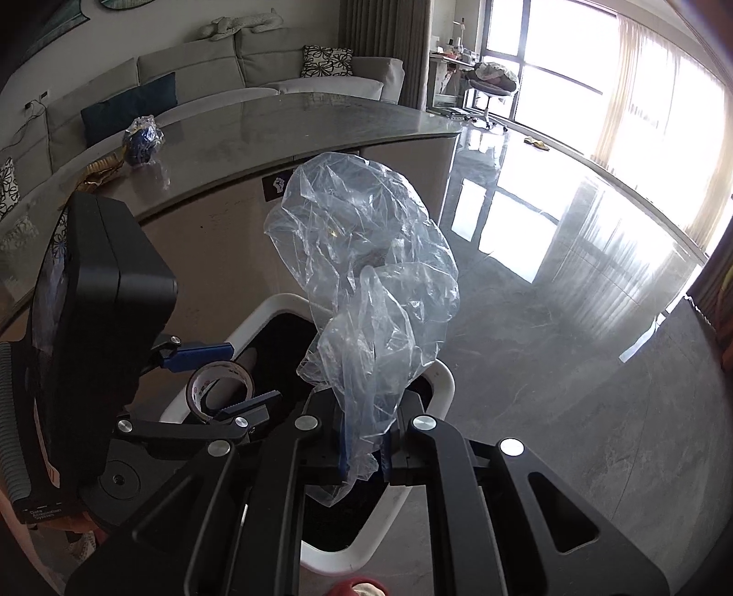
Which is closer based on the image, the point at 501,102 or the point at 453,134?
the point at 453,134

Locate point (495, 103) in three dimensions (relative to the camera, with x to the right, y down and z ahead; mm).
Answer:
(1691, -2572, 2690)

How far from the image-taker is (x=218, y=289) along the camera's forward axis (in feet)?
0.934

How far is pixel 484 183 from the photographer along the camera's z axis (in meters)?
1.263

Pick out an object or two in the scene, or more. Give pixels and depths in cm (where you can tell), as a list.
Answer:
- crumpled clear plastic bag (367, 266)
- gold wrapper (99, 172)
- tape (198, 390): 15.0 cm
- curved counter (275, 124): 34.7 cm

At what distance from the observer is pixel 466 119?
2.511m

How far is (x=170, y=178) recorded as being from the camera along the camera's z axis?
21.8 cm

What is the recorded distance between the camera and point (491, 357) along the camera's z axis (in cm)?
57.3

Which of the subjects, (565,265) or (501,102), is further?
(501,102)

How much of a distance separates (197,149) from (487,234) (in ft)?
2.988

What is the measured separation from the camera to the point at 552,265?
823 millimetres

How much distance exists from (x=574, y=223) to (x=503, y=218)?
50.8 centimetres

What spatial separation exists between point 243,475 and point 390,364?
0.056 meters

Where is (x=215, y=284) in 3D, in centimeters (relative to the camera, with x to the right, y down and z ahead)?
(-16.4, -1.9, 27.9)

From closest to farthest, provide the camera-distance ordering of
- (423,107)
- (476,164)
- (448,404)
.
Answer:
(448,404)
(476,164)
(423,107)

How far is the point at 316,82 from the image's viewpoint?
50.09 inches

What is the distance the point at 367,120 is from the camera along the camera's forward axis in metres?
0.362

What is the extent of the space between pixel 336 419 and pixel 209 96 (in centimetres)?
176.6
